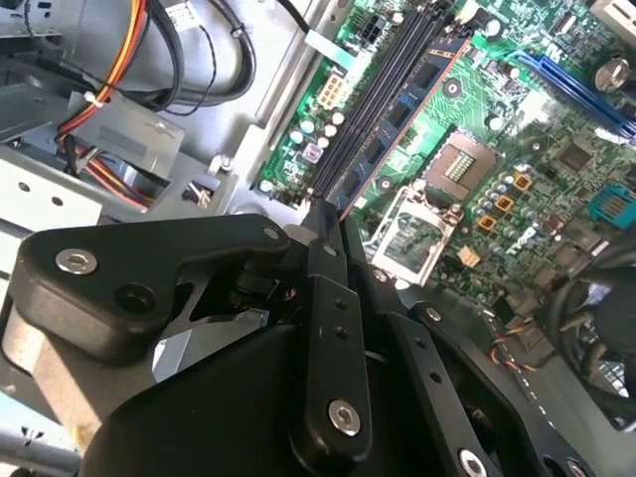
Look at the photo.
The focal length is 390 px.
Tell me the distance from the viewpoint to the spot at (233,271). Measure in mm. approx. 102 mm
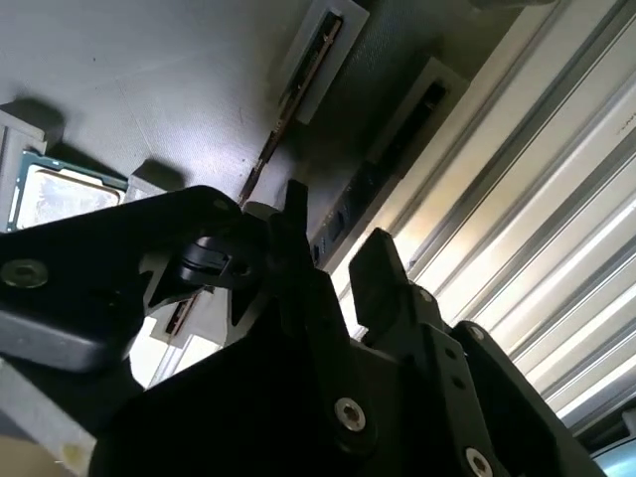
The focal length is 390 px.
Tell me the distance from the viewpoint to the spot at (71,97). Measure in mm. approx. 136 mm
